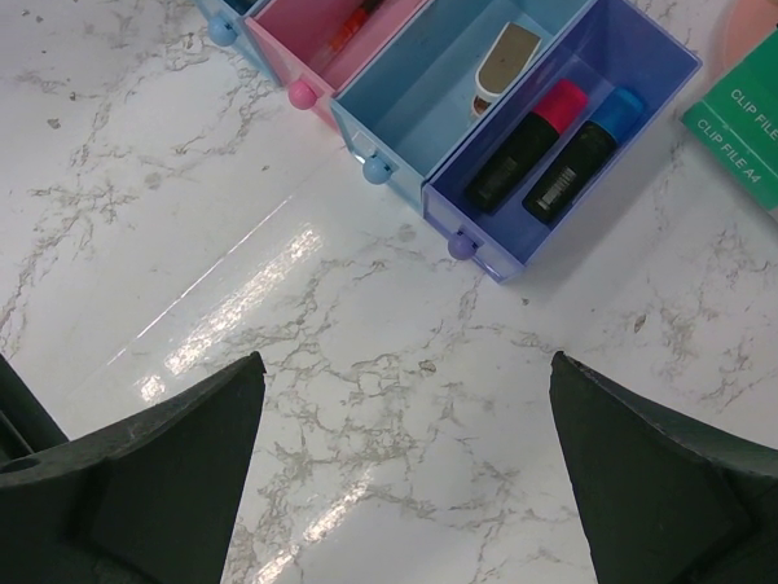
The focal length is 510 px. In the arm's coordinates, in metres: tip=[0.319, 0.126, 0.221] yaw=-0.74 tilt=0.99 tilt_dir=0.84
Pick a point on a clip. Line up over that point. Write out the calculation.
Clip: pixel (502, 60)
Spot straight below the gripper: (415, 367)
Gap right in the image ~ 0.059 m
Gap up in the image ~ 0.199 m
Image right, in the arm's axes = (cos(yaw), sin(yaw)) = (cos(-0.74), sin(-0.74)) = (0.738, -0.674)
Image up, in the arm's axes = (-sin(yaw), cos(yaw)) = (0.674, 0.738)
Move = gap right * image right + gap up * image up = 0.059 * (0.738, -0.674) + 0.199 * (0.674, 0.738) = (0.178, 0.107) m
Target = tip + move = (0.319, 0.126) + (0.178, 0.107) = (0.497, 0.233) m
Distance to move = sqrt(0.178**2 + 0.107**2) = 0.208 m
Already lined up (within 0.02 m)? 0.208 >= 0.02, so no
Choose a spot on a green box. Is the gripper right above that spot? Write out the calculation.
Green box: pixel (777, 105)
Spot straight below the gripper: (415, 367)
Gap right in the image ~ 0.229 m
Gap up in the image ~ 0.160 m
Image right, in the arm's axes = (cos(yaw), sin(yaw)) = (cos(-0.74), sin(-0.74)) = (0.738, -0.674)
Image up, in the arm's axes = (-sin(yaw), cos(yaw)) = (0.674, 0.738)
Move = gap right * image right + gap up * image up = 0.229 * (0.738, -0.674) + 0.160 * (0.674, 0.738) = (0.277, -0.036) m
Target = tip + move = (0.319, 0.126) + (0.277, -0.036) = (0.596, 0.090) m
Distance to move = sqrt(0.277**2 + (-0.036)**2) = 0.279 m
Lined up (within 0.02 m)? 0.279 >= 0.02, so no
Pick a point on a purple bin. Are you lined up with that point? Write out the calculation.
Purple bin: pixel (570, 131)
Spot straight below the gripper: (415, 367)
Gap right in the image ~ 0.111 m
Gap up in the image ~ 0.165 m
Image right, in the arm's axes = (cos(yaw), sin(yaw)) = (cos(-0.74), sin(-0.74)) = (0.738, -0.674)
Image up, in the arm's axes = (-sin(yaw), cos(yaw)) = (0.674, 0.738)
Move = gap right * image right + gap up * image up = 0.111 * (0.738, -0.674) + 0.165 * (0.674, 0.738) = (0.193, 0.047) m
Target = tip + move = (0.319, 0.126) + (0.193, 0.047) = (0.512, 0.173) m
Distance to move = sqrt(0.193**2 + 0.047**2) = 0.199 m
Lined up (within 0.02 m)? 0.199 >= 0.02, so no
